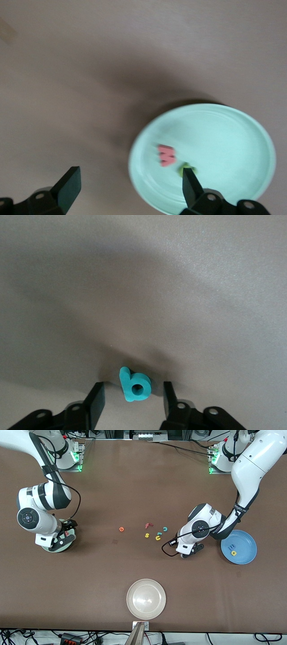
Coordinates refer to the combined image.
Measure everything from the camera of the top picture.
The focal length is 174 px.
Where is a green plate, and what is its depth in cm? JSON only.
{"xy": [233, 130], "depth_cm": 24.5}
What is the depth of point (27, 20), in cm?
22.2
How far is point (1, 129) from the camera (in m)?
0.280
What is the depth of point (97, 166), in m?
0.289
